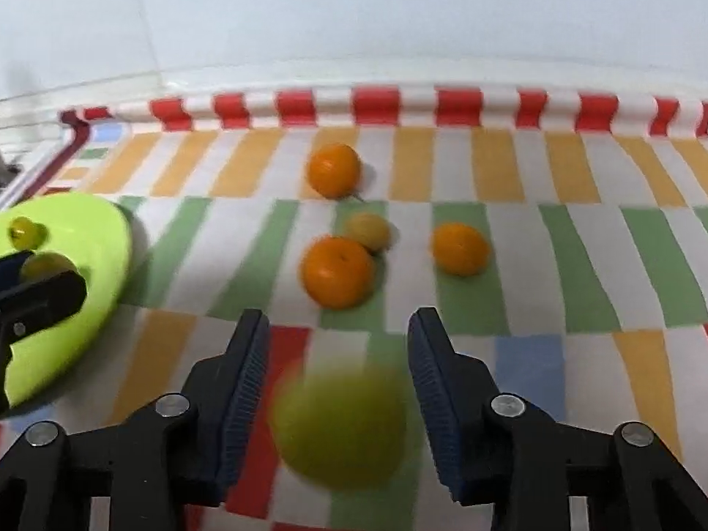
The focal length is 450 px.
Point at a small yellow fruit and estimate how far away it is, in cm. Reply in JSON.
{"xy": [369, 231], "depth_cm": 28.0}
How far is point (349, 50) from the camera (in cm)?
39.9
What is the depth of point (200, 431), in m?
0.069
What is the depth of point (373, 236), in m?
0.279
